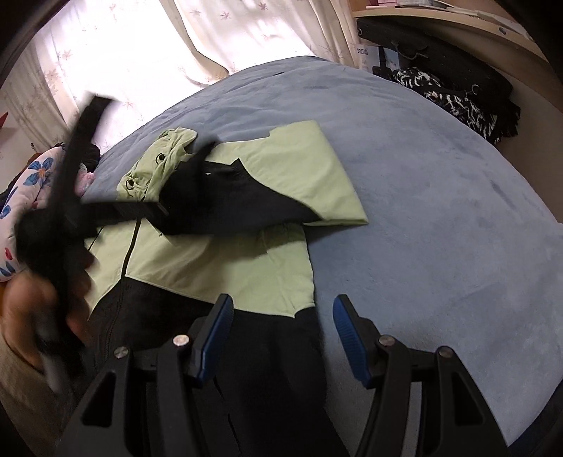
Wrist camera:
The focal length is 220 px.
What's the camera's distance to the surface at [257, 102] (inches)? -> It's about 20.1 in away.
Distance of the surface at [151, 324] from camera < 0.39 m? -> yes
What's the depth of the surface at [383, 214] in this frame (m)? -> Depth: 0.205 m.
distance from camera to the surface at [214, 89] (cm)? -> It's about 80.8 cm away.
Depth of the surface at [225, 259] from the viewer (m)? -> Estimated at 0.232 m.
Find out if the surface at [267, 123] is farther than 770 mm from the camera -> no
